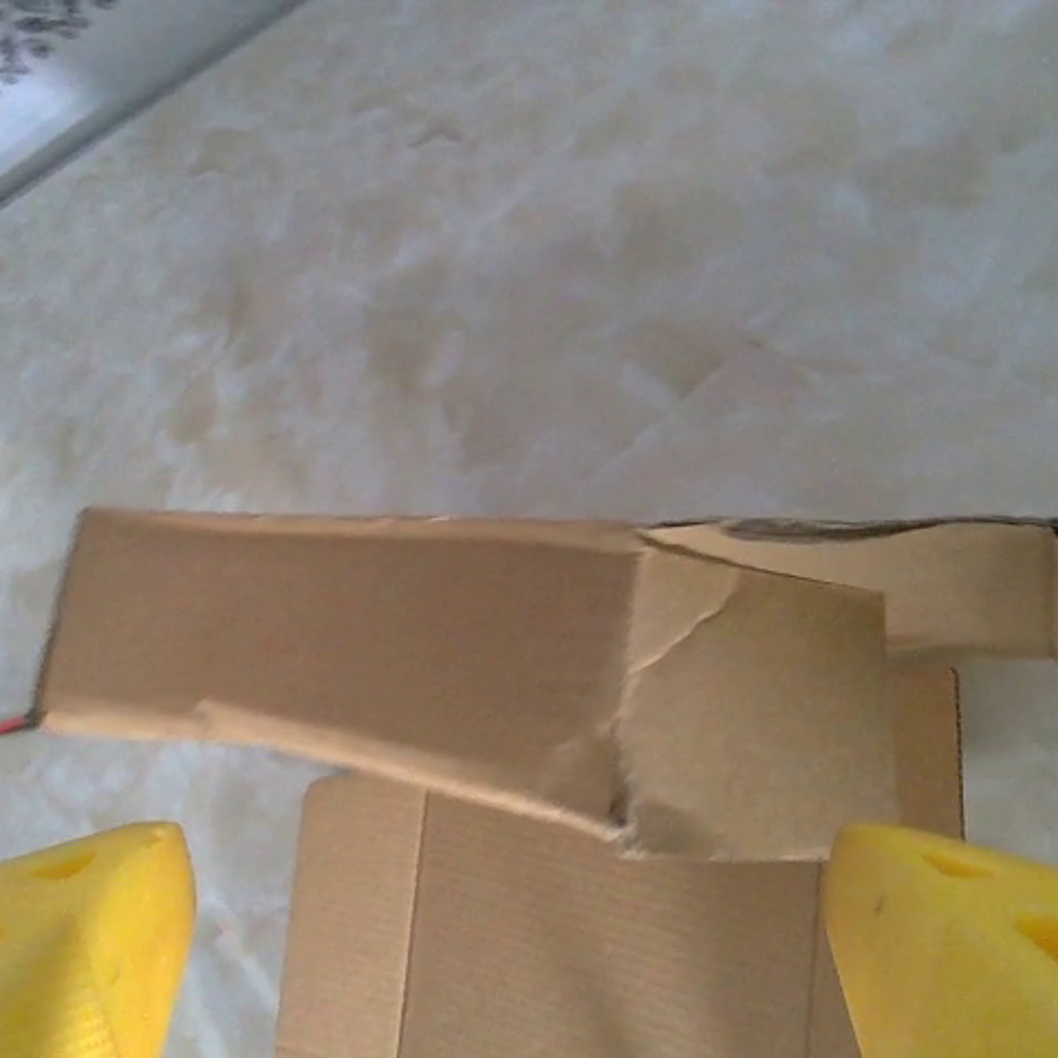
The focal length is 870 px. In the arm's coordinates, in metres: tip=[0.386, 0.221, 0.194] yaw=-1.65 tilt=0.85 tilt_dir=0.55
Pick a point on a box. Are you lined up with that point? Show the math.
Box: pixel (633, 721)
Going straight down, the gripper lands at: (671, 824)
Gap right in the picture ≈ -0.003 m
Gap up in the picture ≈ 0.015 m
Picture right, in the arm's axes = (cos(yaw), sin(yaw)) = (cos(-1.65), sin(-1.65)) = (-0.079, -0.997)
Picture up, in the arm's axes = (-sin(yaw), cos(yaw)) = (0.997, -0.079)
Move = gap right × picture right + gap up × picture up = -0.003 × (-0.079, -0.997) + 0.015 × (0.997, -0.079) = (0.015, 0.002) m
New position = tip + move = (0.386, 0.221) + (0.015, 0.002) = (0.401, 0.223) m
Length of the move = √(0.015² + 0.002²) = 0.015 m
Lined up (within 0.02 m)? 0.015 < 0.02, so yes
